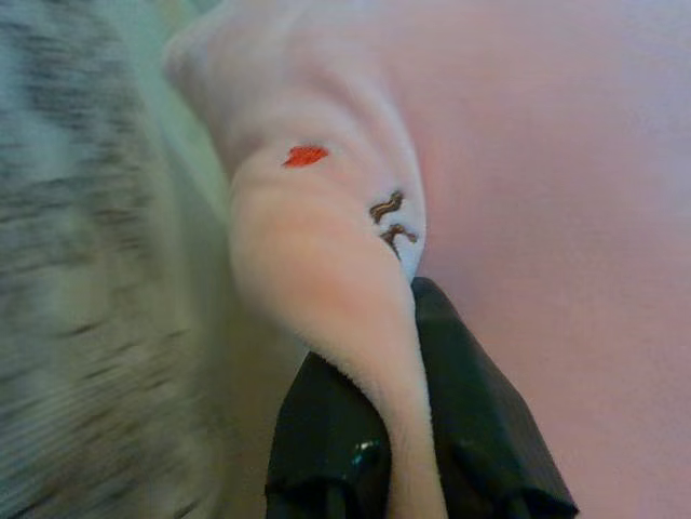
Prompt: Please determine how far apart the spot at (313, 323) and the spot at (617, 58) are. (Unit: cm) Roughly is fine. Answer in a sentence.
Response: The Euclidean distance from the spot at (313, 323) to the spot at (617, 58) measures 10 centimeters.

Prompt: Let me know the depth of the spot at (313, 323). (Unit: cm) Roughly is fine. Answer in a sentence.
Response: The spot at (313, 323) appears at a camera distance of 6 centimeters.

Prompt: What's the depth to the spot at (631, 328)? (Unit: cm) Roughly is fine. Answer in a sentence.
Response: The photo places the spot at (631, 328) at a depth of 8 centimeters.

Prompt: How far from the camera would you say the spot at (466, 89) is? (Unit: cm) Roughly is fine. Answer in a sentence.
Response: As far as I can tell, the spot at (466, 89) is 11 centimeters from the camera.

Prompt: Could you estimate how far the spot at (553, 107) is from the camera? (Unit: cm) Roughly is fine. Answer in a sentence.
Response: The camera sees the spot at (553, 107) at a depth of 10 centimeters.

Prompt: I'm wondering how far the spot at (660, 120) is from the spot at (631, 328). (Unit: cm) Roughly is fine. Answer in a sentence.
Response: The spot at (631, 328) and the spot at (660, 120) are 5 centimeters apart.

